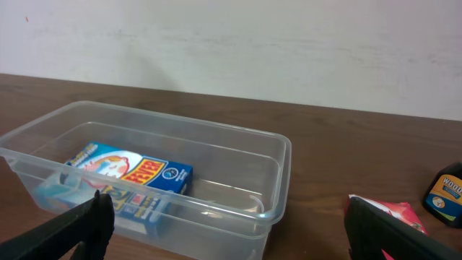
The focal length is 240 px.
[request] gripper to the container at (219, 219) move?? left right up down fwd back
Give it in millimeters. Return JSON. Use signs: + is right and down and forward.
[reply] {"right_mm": -9, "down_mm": 78, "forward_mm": 74}
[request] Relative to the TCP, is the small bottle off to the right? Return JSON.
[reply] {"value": true}
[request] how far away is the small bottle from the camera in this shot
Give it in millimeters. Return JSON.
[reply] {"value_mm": 296}
